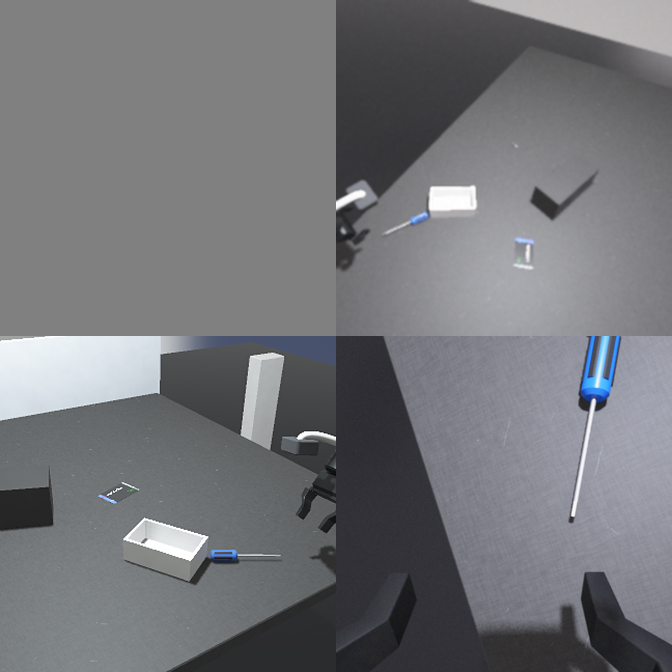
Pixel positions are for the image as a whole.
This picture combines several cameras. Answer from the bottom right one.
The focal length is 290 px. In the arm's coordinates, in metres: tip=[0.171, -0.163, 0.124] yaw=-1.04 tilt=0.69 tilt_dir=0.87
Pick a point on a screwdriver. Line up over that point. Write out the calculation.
Screwdriver: at (596, 389)
Spot straight below the gripper: (542, 562)
Error right in the image ≈ 0.041 m
Error up in the image ≈ 0.114 m
Image right, in the arm's axes = (cos(yaw), sin(yaw)) = (cos(-1.04), sin(-1.04)) = (0.506, -0.862)
Image up, in the arm's axes = (-sin(yaw), cos(yaw)) = (0.862, 0.506)
Move = error right × image right + error up × image up = 0.041 × (0.506, -0.862) + 0.114 × (0.862, 0.506) = (0.119, 0.022) m
New position = tip + move = (0.171, -0.163) + (0.119, 0.022) = (0.290, -0.141) m
Distance to move = √(0.119² + 0.022²) = 0.121 m
Lined up already (within 0.02 m)? 0.121 ≥ 0.02, so no
